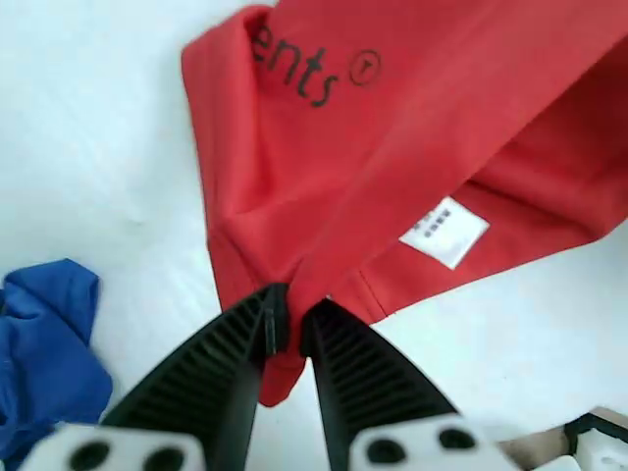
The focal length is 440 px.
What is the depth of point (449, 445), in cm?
7.7
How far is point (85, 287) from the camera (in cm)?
22.6
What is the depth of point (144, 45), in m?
0.193
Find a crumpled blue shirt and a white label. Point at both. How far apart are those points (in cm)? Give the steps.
Crumpled blue shirt: at (44, 354), depth ≈ 21.3 cm
White label: at (444, 230), depth ≈ 20.5 cm
Difference in the image plane ≈ 19.9 cm
Depth difference = 21.3 - 20.5 = 0.8 cm
Straight-line distance = √(difference in the image plane² + depth difference²) = √(19.9² + 0.8²) = 19.9 cm
